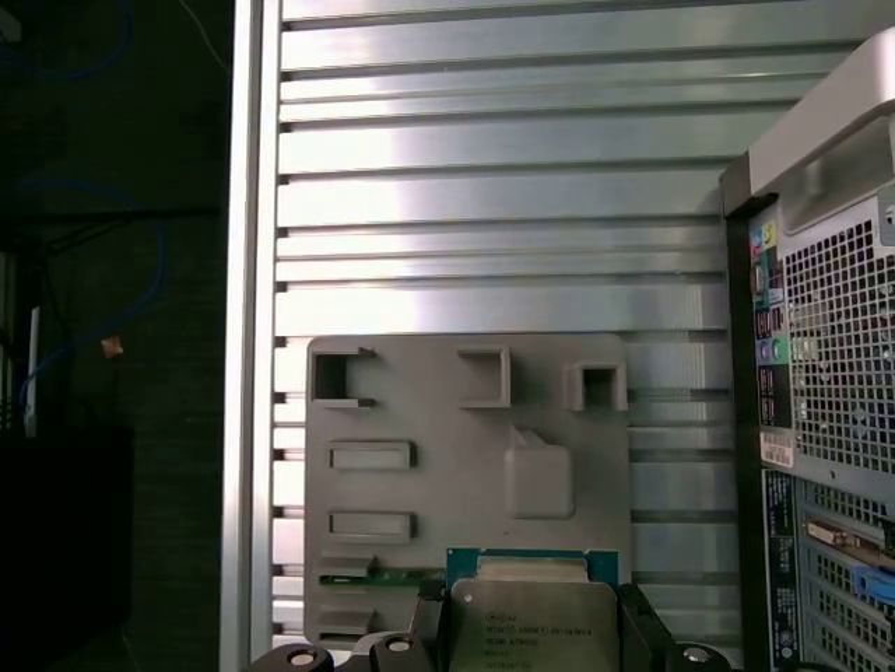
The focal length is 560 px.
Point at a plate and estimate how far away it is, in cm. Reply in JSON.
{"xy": [460, 478], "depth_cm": 37.0}
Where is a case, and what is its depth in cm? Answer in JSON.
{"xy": [832, 364], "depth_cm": 27.0}
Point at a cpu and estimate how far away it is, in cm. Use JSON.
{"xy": [533, 637], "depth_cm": 12.5}
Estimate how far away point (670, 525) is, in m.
0.362
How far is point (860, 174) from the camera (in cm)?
25.7
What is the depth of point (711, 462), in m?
0.363
